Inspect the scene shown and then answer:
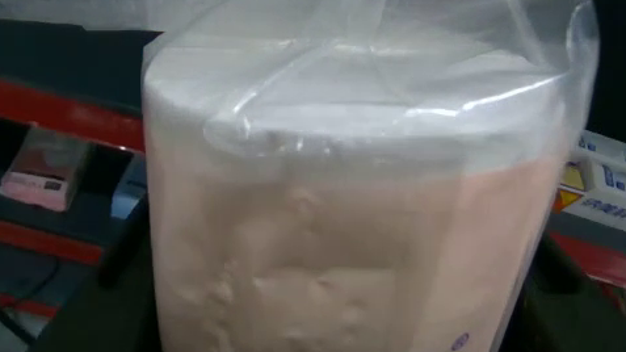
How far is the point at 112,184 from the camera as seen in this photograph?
79.5cm

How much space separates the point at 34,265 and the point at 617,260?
45.01 inches

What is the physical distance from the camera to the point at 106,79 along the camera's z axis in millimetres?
426

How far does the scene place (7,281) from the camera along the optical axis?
995 millimetres

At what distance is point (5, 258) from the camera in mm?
1006

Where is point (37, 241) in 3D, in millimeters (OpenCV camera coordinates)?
(-485, 114, 734)

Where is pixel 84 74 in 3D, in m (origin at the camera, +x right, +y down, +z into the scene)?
(-0.230, -0.102, 0.423)

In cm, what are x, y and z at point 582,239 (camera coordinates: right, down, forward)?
(28.8, 6.9, 48.9)

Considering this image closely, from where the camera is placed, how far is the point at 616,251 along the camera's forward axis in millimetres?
497

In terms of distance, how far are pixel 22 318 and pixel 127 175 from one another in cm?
57.6

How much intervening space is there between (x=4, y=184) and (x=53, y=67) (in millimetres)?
428

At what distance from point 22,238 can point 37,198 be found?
2.92 inches

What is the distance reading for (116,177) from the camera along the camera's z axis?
803 millimetres

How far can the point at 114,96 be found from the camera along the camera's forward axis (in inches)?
16.46

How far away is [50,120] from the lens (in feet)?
1.364

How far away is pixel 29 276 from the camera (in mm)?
1009
